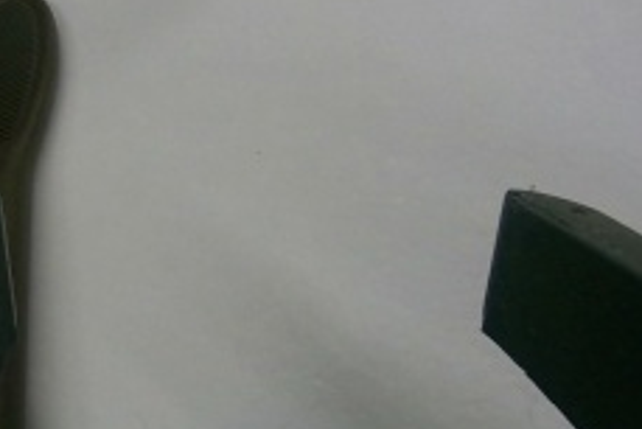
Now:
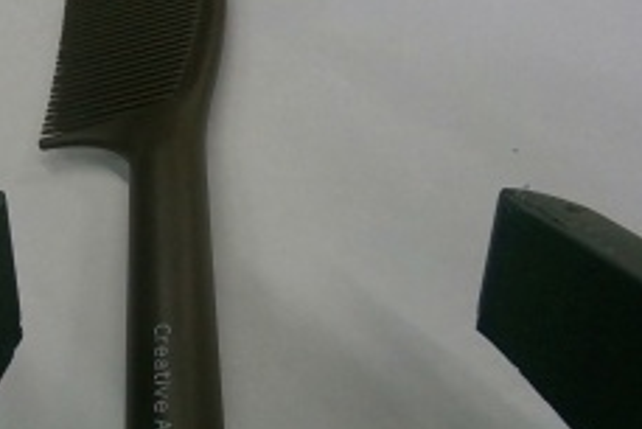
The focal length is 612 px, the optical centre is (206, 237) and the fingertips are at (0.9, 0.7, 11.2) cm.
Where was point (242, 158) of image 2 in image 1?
[64, 183]
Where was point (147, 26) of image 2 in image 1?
out of view
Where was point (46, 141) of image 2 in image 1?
out of view
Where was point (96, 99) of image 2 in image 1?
out of view
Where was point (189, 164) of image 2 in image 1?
[15, 193]
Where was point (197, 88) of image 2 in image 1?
[26, 133]
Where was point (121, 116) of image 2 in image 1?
out of view
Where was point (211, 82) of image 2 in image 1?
[40, 128]
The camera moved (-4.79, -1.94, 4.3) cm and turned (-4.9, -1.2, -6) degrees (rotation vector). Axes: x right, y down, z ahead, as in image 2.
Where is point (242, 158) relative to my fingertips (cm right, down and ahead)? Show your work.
In image 1: (64, 183)
Lens distortion: small
Corrected for the turn = (64, 183) rotated by (4.9, 1.2, 6) degrees = (85, 116)
Disparity in x = 85 - 242 = -157 px
Pixels from centre = 85 - 206 = -121 px
Depth = (focal length * move right - pixels from centre * move ahead) / disparity = (612 * (-4.79) - (-121) * 4.3) / (-157) = (-2931.48 - (-520.3)) / (-157) = -2411.18 / (-157) = 15.4 cm
Right of the camera = (x - centre x) * depth / focal length = (242 - 206) * 15.4 / 612 = 0.9 cm
Down from the camera = (y - centre y) * depth / focal length = (158 - 237) * 15.4 / 612 = -2.0 cm
Offset = (right, down, depth) - fingertips = (0.9, -2.0, 15.4) - (0.9, 0.7, 11.2) = (0.0, -2.7, 4.2) cm
Would the fingertips close on that exact spot? no
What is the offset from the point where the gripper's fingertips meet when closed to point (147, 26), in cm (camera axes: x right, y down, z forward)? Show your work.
In image 1: out of view, so can't triangulate
Depth ~ 17.4 cm
Right of the camera = (x - centre x) * depth / focal length = (147 - 206) * 17.4 / 612 = -1.7 cm
Down from the camera = (y - centre y) * depth / focal length = (26 - 237) * 17.4 / 612 = -6.0 cm
Offset = (right, down, depth) - fingertips = (-1.7, -6.0, 17.4) - (0.9, 0.7, 11.2) = (-2.6, -6.7, 6.2) cm
Would the fingertips close on that exact spot? no
